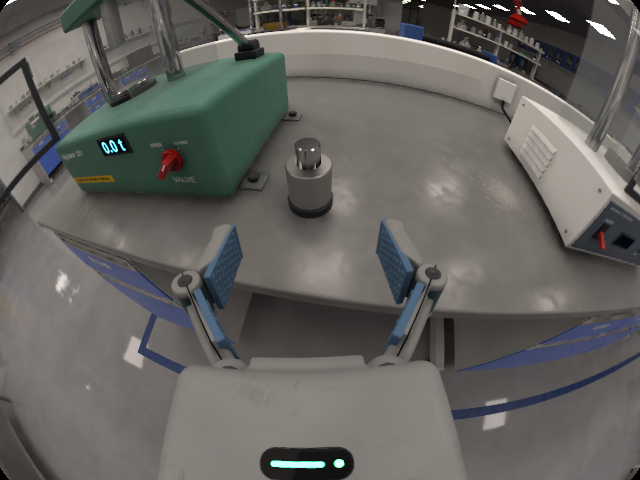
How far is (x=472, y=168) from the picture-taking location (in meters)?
0.327

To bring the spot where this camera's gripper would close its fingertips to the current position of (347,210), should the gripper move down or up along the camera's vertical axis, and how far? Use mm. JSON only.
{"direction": "up", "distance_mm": 35}

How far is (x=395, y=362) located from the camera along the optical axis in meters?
0.064

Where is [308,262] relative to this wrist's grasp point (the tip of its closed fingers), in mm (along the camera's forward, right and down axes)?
(91, -4, 20)

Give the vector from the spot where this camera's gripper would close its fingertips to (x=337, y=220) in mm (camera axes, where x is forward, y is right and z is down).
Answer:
(122, 26, -23)

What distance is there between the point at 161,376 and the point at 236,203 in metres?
1.107

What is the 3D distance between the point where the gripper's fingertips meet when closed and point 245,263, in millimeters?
115

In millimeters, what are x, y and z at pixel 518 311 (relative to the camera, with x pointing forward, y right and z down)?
(185, 215, 77)

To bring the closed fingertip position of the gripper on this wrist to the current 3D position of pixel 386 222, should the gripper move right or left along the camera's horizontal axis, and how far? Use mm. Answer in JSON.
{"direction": "right", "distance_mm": 44}

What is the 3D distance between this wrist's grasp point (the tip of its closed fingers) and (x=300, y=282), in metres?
0.087

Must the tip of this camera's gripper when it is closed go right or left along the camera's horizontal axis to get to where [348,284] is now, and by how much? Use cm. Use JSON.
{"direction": "right", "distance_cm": 3.3}

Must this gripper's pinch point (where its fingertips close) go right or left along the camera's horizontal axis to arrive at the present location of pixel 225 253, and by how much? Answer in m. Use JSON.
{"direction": "left", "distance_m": 0.042}

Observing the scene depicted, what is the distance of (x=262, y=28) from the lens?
11.071ft

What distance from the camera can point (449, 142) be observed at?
373mm

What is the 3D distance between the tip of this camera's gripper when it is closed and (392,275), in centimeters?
5.1

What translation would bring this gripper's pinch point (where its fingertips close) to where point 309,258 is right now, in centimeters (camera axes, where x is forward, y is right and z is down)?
(9.3, -0.4, 1.6)

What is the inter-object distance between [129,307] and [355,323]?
1262mm

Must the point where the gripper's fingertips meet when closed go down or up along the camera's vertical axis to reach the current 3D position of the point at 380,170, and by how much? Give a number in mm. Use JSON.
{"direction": "up", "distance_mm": 98}

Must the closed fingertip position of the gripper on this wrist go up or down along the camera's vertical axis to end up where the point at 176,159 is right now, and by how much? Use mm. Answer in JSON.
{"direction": "up", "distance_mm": 90}

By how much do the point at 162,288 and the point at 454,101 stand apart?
87.5 centimetres
